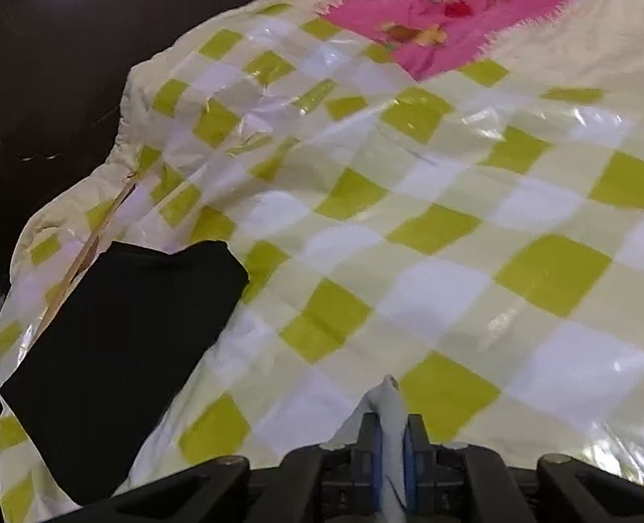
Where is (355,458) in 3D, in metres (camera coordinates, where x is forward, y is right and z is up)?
(0.095, 0.007, -0.042)

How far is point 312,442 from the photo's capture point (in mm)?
255

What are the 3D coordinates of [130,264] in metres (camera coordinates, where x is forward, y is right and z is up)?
(0.446, -0.194, 0.001)

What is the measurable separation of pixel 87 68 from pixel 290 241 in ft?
1.99

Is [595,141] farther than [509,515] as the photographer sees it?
Yes

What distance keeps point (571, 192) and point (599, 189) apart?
2.2 centimetres

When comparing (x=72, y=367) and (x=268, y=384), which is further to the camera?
(x=72, y=367)

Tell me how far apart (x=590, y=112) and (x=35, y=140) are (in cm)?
84.1

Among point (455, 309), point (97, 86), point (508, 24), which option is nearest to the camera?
point (455, 309)

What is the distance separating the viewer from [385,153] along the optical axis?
1.431 feet

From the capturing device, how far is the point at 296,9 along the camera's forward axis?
670mm

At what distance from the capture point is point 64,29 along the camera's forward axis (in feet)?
2.25

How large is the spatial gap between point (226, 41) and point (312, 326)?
0.52 metres

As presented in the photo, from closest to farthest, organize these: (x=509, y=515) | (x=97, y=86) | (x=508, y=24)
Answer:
(x=509, y=515) < (x=508, y=24) < (x=97, y=86)

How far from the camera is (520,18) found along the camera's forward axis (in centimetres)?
58.3

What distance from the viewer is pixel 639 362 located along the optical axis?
18.8 cm

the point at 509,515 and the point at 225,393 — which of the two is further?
the point at 225,393

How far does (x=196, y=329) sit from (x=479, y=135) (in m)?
0.30

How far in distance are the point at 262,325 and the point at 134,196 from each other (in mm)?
397

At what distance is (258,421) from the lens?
0.947 feet

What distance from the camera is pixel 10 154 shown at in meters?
0.70

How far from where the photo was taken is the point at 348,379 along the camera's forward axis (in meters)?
0.28

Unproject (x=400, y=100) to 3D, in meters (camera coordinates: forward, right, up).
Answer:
(0.437, 0.073, 0.160)
